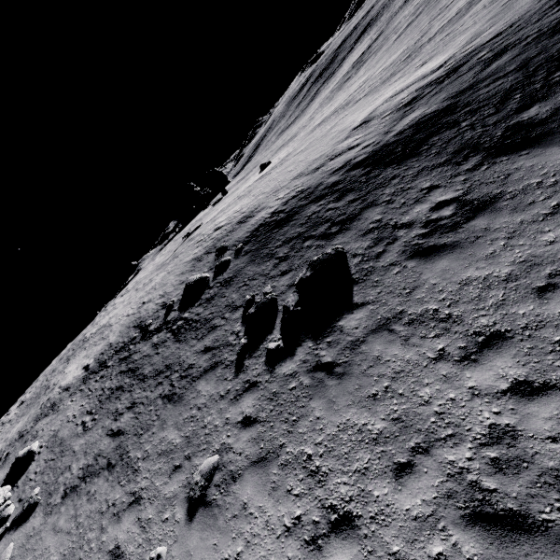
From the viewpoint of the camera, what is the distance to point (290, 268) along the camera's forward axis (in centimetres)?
1183

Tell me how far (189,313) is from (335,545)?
451 inches

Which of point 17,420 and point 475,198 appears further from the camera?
point 17,420

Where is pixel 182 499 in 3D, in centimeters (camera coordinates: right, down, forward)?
(-232, 525, 712)

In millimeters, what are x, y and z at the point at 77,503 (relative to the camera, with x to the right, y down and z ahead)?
(-6183, 6848, 9205)

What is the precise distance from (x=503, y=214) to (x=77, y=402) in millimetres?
18899

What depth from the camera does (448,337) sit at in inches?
237

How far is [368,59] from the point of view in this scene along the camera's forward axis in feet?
136

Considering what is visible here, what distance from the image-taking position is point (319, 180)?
16134 mm

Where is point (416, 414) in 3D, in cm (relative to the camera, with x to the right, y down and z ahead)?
(250, 246, 536)

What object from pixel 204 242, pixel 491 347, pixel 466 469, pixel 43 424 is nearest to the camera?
pixel 466 469

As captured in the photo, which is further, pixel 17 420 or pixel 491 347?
pixel 17 420

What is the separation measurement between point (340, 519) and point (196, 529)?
3.39m

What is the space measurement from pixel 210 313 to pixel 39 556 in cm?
874

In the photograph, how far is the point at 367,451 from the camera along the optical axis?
5.46 m

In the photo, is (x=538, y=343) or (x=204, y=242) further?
(x=204, y=242)

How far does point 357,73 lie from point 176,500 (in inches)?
1925

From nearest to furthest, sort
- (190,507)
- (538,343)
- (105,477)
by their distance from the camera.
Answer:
(538,343)
(190,507)
(105,477)

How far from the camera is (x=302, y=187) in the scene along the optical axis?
17.0 m

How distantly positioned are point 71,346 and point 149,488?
28539mm

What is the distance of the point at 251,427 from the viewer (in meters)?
7.50

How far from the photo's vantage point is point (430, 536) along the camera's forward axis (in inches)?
163

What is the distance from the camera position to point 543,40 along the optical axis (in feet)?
35.0
